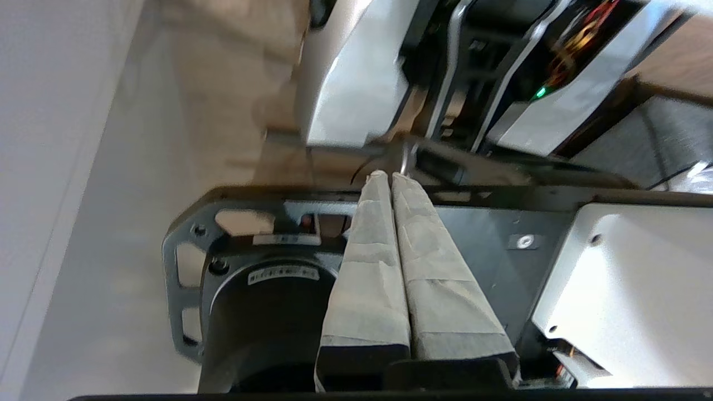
The distance between the lens and pixel (616, 19) is 0.55 m.
The picture puts pixel (638, 30) at a depth of 0.55 m.
Pixel (529, 48) has a depth from the camera of 0.62 m.
The camera is separated from pixel (637, 39) by 0.57 m.
From where the picture was taken, pixel (459, 18) is about 0.57 m away.
By my estimate, pixel (602, 34) is 0.58 m from the camera.
The estimated depth of pixel (607, 33) from the camera is 0.57 m.
